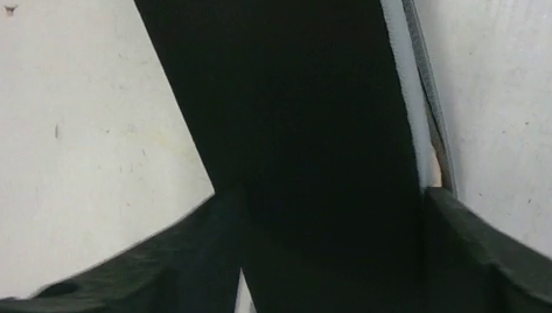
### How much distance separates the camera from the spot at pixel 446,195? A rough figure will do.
About 13 cm.

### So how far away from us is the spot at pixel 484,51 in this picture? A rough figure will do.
About 16 cm.

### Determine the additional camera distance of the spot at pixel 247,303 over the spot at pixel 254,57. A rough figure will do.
About 10 cm.

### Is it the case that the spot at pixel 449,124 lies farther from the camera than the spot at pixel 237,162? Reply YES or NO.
YES.

